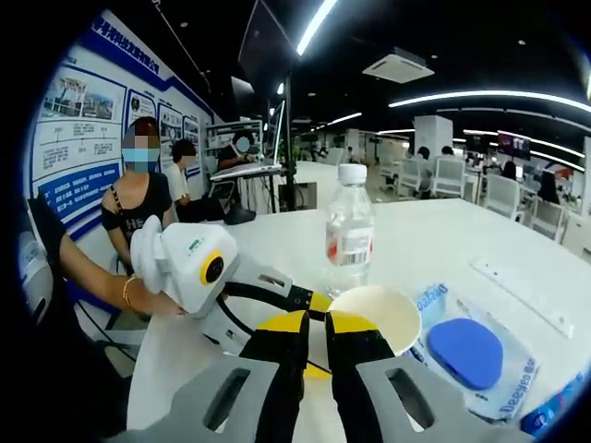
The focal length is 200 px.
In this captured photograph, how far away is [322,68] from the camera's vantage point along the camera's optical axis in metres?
2.923

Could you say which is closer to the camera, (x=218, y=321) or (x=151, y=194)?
(x=218, y=321)

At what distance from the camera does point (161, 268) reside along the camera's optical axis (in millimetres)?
108

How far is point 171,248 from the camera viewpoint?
112 mm

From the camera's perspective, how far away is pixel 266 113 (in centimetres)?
139.6

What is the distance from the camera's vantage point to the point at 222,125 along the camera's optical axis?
3.990m

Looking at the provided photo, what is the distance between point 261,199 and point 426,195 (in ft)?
8.946

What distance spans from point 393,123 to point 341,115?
1.438m

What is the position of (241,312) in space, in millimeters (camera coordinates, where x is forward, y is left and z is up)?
(232, 99, -118)

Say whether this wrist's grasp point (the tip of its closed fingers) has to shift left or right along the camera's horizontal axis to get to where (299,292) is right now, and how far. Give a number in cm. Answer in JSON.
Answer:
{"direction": "left", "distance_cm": 2.7}

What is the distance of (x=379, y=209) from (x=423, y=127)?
4.976m

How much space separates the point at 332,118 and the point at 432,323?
211.06 inches

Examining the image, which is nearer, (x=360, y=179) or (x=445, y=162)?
(x=360, y=179)

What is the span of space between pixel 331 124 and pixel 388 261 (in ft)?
16.930

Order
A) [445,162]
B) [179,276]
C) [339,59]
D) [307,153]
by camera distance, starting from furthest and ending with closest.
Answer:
[307,153], [339,59], [445,162], [179,276]

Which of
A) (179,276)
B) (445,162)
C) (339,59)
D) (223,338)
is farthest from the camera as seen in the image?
(339,59)

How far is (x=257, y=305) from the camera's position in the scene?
0.815ft

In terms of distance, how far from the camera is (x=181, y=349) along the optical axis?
15.7 cm

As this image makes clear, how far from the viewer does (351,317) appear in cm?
10.2

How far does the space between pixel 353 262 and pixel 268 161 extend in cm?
65.3

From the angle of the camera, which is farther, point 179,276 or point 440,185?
point 440,185

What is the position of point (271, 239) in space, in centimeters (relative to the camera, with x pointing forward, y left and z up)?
(45.1, 10.3, -3.4)

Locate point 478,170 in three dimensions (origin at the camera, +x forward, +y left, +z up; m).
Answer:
(2.407, -2.818, 0.941)

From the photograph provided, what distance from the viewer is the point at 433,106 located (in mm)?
3734

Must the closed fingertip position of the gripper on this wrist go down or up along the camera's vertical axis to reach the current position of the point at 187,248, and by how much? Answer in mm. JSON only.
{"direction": "up", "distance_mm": 39}

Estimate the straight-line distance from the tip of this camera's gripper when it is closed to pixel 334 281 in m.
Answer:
0.113

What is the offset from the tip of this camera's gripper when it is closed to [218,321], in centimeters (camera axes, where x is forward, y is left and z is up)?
(1.4, 9.6, -3.0)
